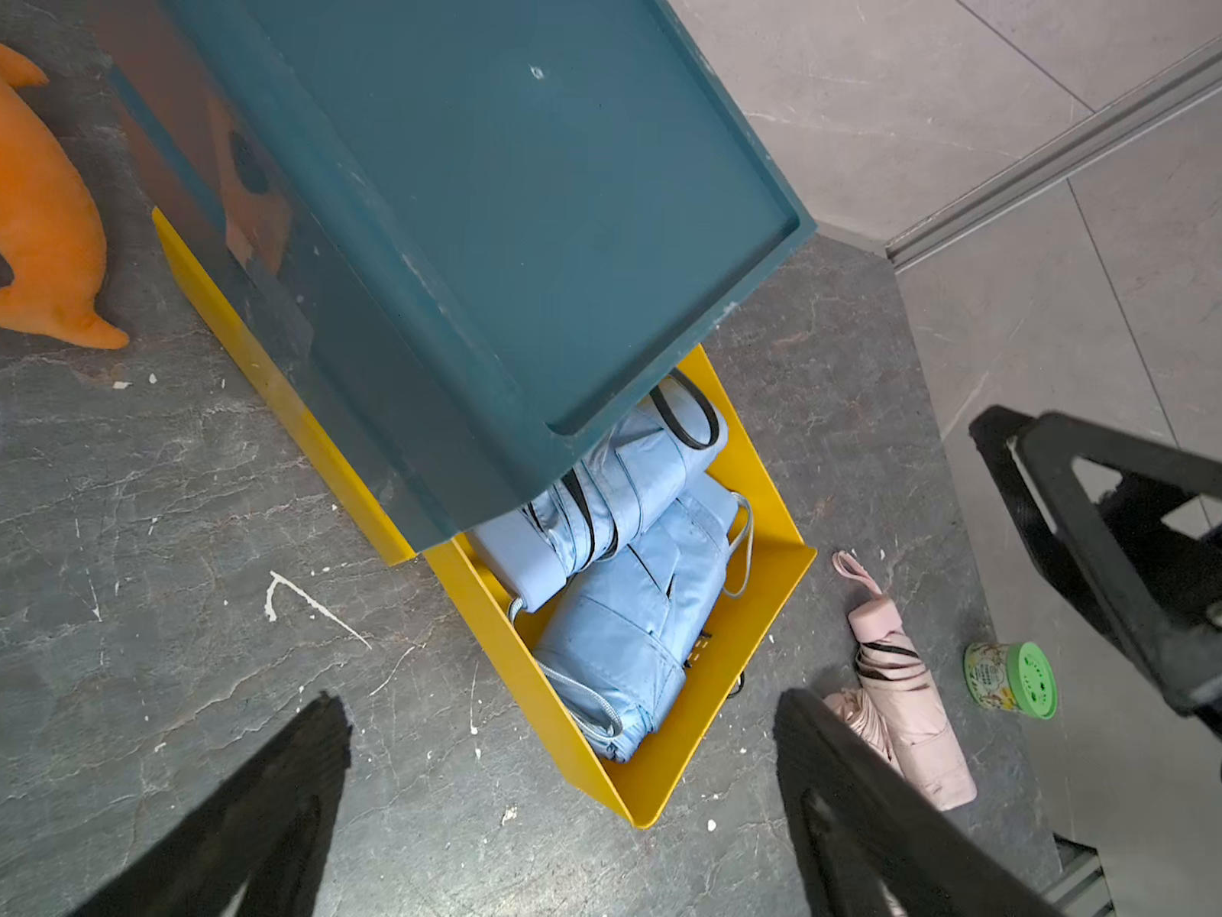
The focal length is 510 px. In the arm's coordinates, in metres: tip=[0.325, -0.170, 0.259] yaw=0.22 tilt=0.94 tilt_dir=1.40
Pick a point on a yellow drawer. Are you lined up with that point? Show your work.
Yellow drawer: pixel (632, 788)
Spot straight below the gripper: (369, 678)
Gap right in the image: about 0.103 m
Gap up in the image: about -0.040 m
Image right, in the arm's axes = (cos(yaw), sin(yaw)) = (cos(0.22), sin(0.22)) = (0.976, 0.218)
Image up, in the arm's axes = (-sin(yaw), cos(yaw)) = (-0.218, 0.976)
Move = gap right * image right + gap up * image up = 0.103 * (0.976, 0.218) + (-0.040) * (-0.218, 0.976) = (0.109, -0.017) m
New position = tip + move = (0.325, -0.170) + (0.109, -0.017) = (0.434, -0.187) m
Distance to move = sqrt(0.109^2 + (-0.017)^2) = 0.110 m
Lined up (within 0.02 m)? 0.110 >= 0.02, so no
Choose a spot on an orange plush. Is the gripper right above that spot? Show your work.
Orange plush: pixel (11, 183)
Spot straight below the gripper: (369, 678)
Gap right in the image: about -0.200 m
Gap up in the image: about 0.211 m
Image right, in the arm's axes = (cos(yaw), sin(yaw)) = (cos(0.22), sin(0.22)) = (0.976, 0.218)
Image up, in the arm's axes = (-sin(yaw), cos(yaw)) = (-0.218, 0.976)
Move = gap right * image right + gap up * image up = -0.200 * (0.976, 0.218) + 0.211 * (-0.218, 0.976) = (-0.241, 0.162) m
New position = tip + move = (0.325, -0.170) + (-0.241, 0.162) = (0.084, -0.008) m
Distance to move = sqrt((-0.241)^2 + 0.162^2) = 0.290 m
Lined up (within 0.02 m)? 0.290 >= 0.02, so no
